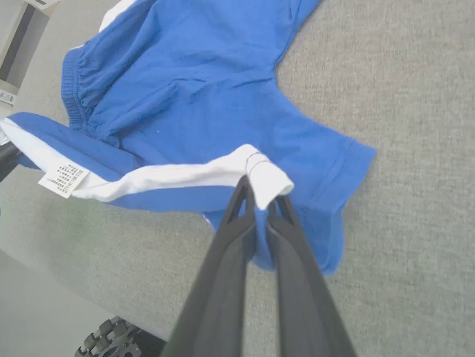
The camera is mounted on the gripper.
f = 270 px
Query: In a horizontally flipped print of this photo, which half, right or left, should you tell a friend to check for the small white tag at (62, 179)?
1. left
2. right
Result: 2.
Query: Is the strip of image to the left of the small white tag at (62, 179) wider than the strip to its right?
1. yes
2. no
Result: 2.
